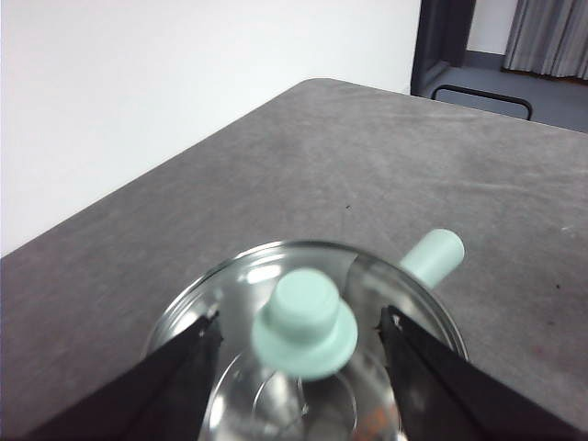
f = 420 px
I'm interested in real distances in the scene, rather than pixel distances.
Operator: Calculate the distance from point (x=358, y=209) to point (x=26, y=209).
Robot: 39.5 cm
Operator: How far from the camera would you say point (x=254, y=68) is?
Robot: 73.3 cm
Operator: If you measured straight from point (x=472, y=378) to point (x=471, y=288) with a ruler, what would you get?
Robot: 37.7 cm
Operator: Point (x=254, y=68) from point (x=52, y=209), distance?
Robot: 40.3 cm
Operator: 90 cm — is point (x=471, y=288) closer than that to the camera? True or false?
Robot: true
Operator: Which is at less depth: point (x=26, y=209) or point (x=472, y=378)?
Robot: point (x=472, y=378)
Operator: Tell me if point (x=52, y=209) is nearer to the camera than 26 cm. True or false?
Robot: false
Operator: How far from the camera would you say point (x=358, y=209) is?
Robot: 53.1 cm
